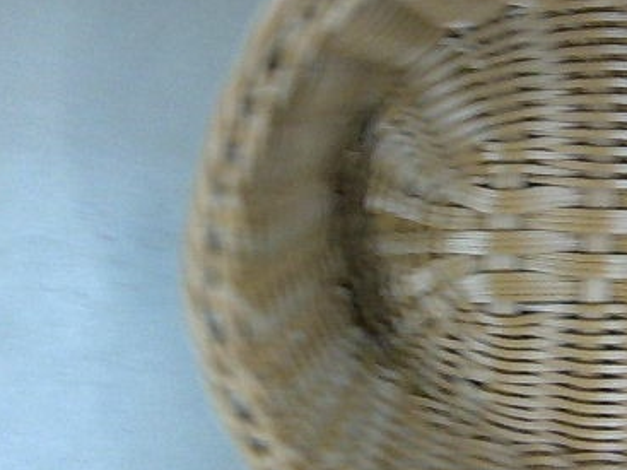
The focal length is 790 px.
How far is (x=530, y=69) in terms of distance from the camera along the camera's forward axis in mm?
265

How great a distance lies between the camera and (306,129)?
0.245 meters

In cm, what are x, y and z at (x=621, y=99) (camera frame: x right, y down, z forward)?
(10.5, -4.6, 26.2)

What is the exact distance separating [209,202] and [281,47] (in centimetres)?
4.8

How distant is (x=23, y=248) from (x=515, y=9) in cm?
20.1

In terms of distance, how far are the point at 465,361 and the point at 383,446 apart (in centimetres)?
4.4

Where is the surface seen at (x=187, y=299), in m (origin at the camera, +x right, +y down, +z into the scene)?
(-0.036, 0.019, 0.236)

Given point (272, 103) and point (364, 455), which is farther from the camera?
point (364, 455)

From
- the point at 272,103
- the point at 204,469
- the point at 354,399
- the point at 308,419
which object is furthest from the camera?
the point at 204,469

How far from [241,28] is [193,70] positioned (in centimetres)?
2.3

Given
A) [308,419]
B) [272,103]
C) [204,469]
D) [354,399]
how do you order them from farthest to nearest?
[204,469] → [354,399] → [308,419] → [272,103]

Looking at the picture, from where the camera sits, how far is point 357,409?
27.9cm

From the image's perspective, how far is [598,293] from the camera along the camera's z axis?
278 mm

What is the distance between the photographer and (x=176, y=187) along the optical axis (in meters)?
0.298

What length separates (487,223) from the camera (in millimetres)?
279

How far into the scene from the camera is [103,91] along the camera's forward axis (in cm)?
29.4

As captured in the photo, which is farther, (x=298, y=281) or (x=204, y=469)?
(x=204, y=469)

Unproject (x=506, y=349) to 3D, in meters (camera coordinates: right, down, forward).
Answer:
(0.071, 0.042, 0.287)

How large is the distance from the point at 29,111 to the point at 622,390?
239 mm

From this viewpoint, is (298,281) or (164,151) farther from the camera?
(164,151)

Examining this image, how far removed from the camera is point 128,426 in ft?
1.061

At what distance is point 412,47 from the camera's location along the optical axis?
26.1cm

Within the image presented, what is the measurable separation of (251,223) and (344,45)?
5.8cm
